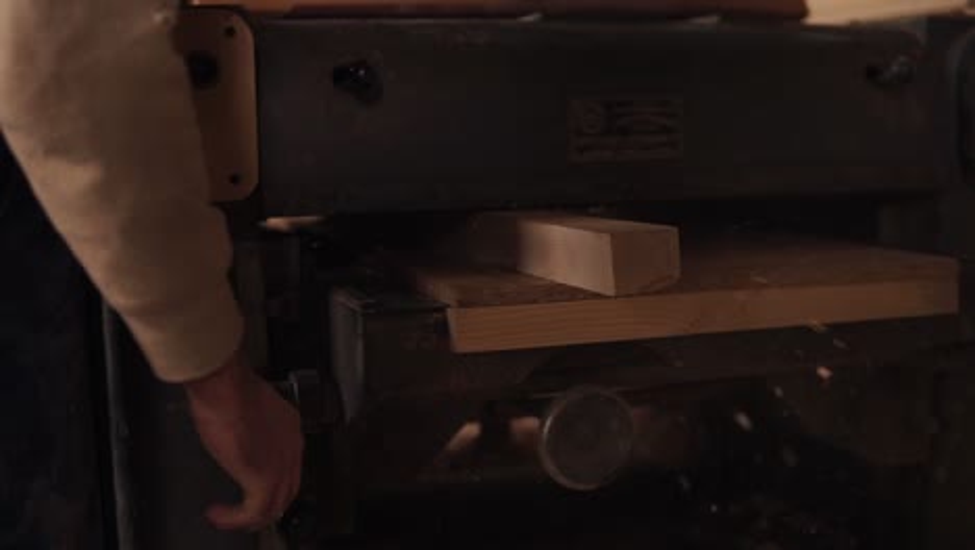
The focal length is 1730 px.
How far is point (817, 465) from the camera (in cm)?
193.1
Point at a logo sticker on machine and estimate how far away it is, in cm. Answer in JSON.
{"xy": [626, 130], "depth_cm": 157.7}
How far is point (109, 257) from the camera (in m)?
1.296
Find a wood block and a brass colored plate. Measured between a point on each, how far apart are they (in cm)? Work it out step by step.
Wood block: pixel (698, 294), depth ~ 145.9 cm
Brass colored plate: pixel (223, 96), depth ~ 145.7 cm
Gap across the image ~ 43.4 cm
Depth gap = 145.9 - 145.7 = 0.2 cm
Straight-line distance = sqrt(gap across the image**2 + depth gap**2) = sqrt(43.4**2 + 0.2**2) = 43.4 cm
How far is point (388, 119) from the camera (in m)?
1.507
